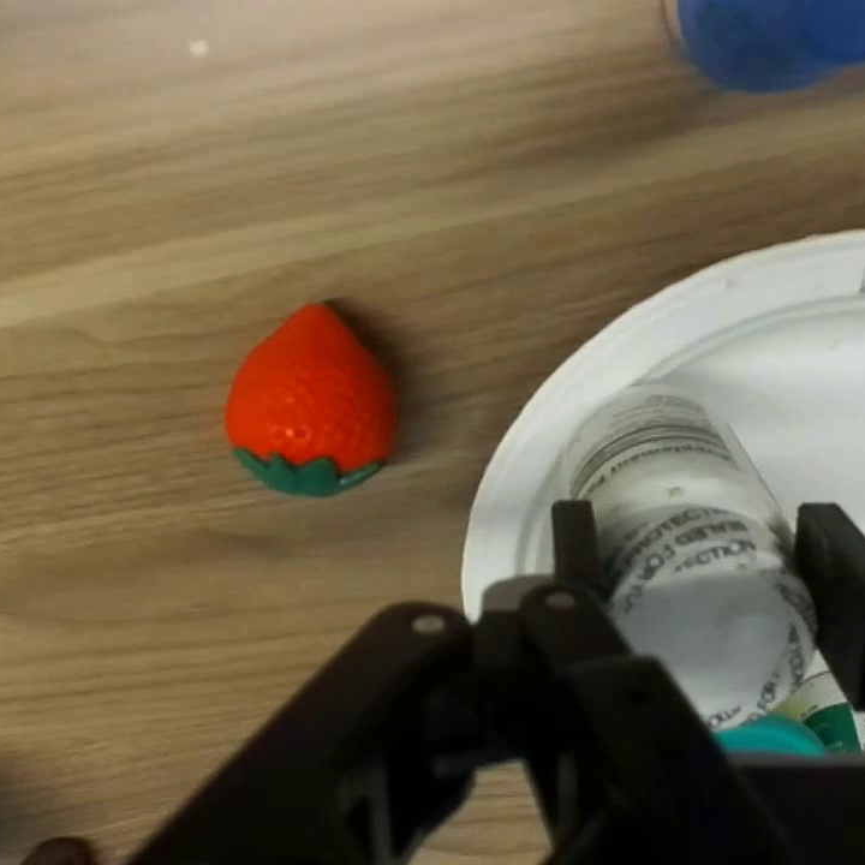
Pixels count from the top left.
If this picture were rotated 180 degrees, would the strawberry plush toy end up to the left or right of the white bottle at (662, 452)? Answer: right
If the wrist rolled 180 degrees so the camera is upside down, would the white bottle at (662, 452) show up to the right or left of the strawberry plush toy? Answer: left
